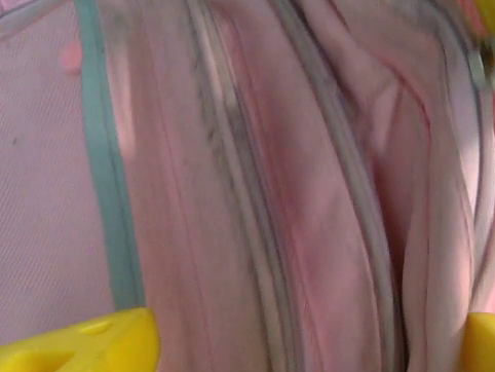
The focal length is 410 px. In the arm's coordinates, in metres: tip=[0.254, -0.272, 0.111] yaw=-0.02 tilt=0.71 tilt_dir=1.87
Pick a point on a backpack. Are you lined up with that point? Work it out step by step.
Backpack: pixel (293, 192)
Where the gripper would land if lowered vertically: (330, 320)
Error right in the image: about -0.011 m
Error up in the image: about 0.038 m
Image right, in the arm's axes = (cos(yaw), sin(yaw)) = (cos(-0.02), sin(-0.02)) = (1.000, -0.020)
Image up, in the arm's axes = (-sin(yaw), cos(yaw)) = (0.020, 1.000)
Move = error right * image right + error up * image up = -0.011 * (1.000, -0.020) + 0.038 * (0.020, 1.000) = (-0.010, 0.038) m
Goal = tip + move = (0.254, -0.272) + (-0.010, 0.038) = (0.244, -0.234) m
Distance to move = sqrt((-0.010)^2 + 0.038^2) = 0.039 m
Lined up (within 0.02 m)? 0.039 >= 0.02, so no
